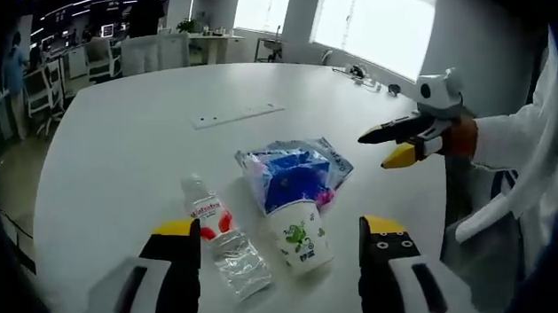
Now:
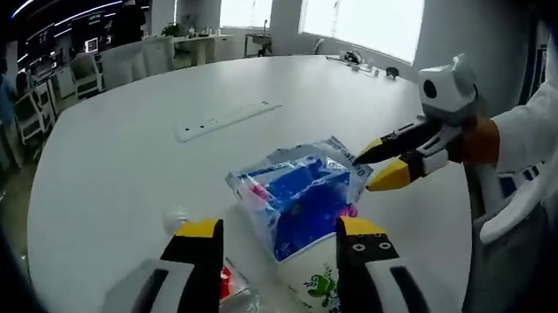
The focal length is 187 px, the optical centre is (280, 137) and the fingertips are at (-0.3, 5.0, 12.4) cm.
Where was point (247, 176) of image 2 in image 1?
[251, 154]
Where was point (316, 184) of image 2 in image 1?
[302, 166]
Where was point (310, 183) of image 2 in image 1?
[297, 165]
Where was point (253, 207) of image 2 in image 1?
[254, 174]
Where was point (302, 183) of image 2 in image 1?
[291, 164]
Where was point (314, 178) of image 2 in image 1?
[301, 163]
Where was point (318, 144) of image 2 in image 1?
[310, 141]
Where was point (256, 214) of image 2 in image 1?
[256, 178]
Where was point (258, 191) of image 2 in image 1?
[258, 165]
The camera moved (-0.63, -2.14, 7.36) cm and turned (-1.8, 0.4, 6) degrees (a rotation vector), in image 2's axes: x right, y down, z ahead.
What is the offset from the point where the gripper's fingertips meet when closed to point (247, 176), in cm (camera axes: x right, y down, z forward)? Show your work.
Match in image 1: (251, 154)
Lens distortion: small
With the camera's turn undone = (251, 154) rotated by (1.8, -0.4, -6) degrees = (251, 151)
Disparity in y = 151 − 176 = -25 px
Pixels from centre = 151 − 137 = 14 px
Depth = (focal length × move down − pixels from centre × move ahead) ÷ disparity = (187 × (-2.14) − 14 × 7.36) ÷ (-25) = (-400.18 − 103.04) ÷ (-25) = -503.22 ÷ (-25) = 20.1 cm
Right of the camera = (x − centre x) × depth ÷ focal length = (247 − 280) × 20.1 ÷ 187 = -3.5 cm
Down from the camera = (y − centre y) × depth ÷ focal length = (176 − 137) × 20.1 ÷ 187 = 4.2 cm
Offset = (right, down, depth) − fingertips = (-3.5, 4.2, 20.1) − (-0.3, 5.0, 12.4) = (-3.2, -0.8, 7.7) cm
Would the fingertips close on that exact spot? no
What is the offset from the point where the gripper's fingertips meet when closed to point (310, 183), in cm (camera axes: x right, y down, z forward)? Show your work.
Match in image 1: (297, 165)
Lens distortion: small
With the camera's turn undone = (297, 165) rotated by (1.8, -0.4, -6) degrees = (298, 157)
Disparity in y = 157 − 183 = -26 px
Pixels from centre = 157 − 137 = 20 px
Depth = (focal length × move down − pixels from centre × move ahead) ÷ disparity = (187 × (-2.14) − 20 × 7.36) ÷ (-26) = (-400.18 − 147.2) ÷ (-26) = -547.38 ÷ (-26) = 21.1 cm
Right of the camera ≈ 3.5 cm
Down from the camera ≈ 5.3 cm
Offset = (right, down, depth) − fingertips = (3.5, 5.3, 21.1) − (-0.3, 5.0, 12.4) = (3.8, 0.3, 8.7) cm
Would the fingertips close on that exact spot? no
